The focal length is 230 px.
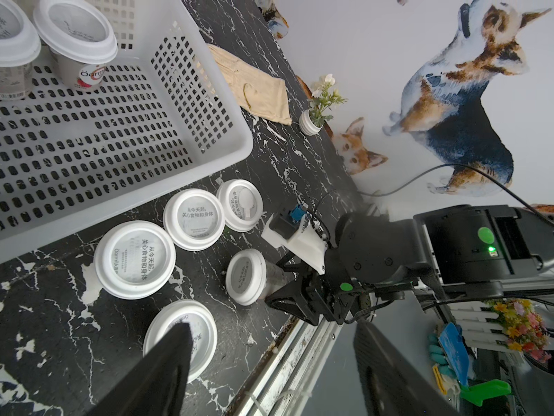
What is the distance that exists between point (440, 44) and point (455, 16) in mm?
48

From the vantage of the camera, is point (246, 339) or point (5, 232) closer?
point (5, 232)

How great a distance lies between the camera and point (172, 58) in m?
0.348

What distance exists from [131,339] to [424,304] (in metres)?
0.785

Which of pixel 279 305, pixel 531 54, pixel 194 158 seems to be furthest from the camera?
pixel 531 54

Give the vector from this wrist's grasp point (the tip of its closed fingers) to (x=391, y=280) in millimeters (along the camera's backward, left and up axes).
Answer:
(-126, -109, -15)

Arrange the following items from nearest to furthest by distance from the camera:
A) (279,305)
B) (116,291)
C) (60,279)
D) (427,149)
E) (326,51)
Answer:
(116,291), (60,279), (279,305), (427,149), (326,51)

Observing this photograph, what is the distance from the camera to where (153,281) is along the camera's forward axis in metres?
0.226

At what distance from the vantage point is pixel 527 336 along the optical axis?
67.8cm

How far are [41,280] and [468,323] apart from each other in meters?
1.077

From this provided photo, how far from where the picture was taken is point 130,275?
225 mm

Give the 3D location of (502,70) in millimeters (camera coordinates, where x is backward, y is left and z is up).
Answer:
(-484, -472, 269)

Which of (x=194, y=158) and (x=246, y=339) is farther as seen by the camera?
(x=194, y=158)

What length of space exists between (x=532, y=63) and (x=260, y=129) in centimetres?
55.4

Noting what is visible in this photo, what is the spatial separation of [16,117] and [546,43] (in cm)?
84.3

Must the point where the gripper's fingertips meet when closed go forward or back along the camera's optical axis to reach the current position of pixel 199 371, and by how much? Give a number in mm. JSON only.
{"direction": "forward", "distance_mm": 137}

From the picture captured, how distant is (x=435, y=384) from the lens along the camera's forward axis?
0.650 metres

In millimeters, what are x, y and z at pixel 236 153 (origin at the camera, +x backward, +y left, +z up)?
(-310, 55, 68)

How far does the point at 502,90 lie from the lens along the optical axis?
495 mm

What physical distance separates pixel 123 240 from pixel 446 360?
0.855m

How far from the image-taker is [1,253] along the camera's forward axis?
0.153 metres

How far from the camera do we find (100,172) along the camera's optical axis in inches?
11.27

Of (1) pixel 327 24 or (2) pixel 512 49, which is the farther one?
(1) pixel 327 24

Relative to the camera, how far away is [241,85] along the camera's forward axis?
502 mm

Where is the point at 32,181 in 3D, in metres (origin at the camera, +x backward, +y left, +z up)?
(-0.247, 0.264, 0.027)

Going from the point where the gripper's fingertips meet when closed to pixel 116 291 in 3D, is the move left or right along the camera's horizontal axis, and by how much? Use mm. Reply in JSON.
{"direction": "left", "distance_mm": 148}

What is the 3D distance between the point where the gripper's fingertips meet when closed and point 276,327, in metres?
0.326
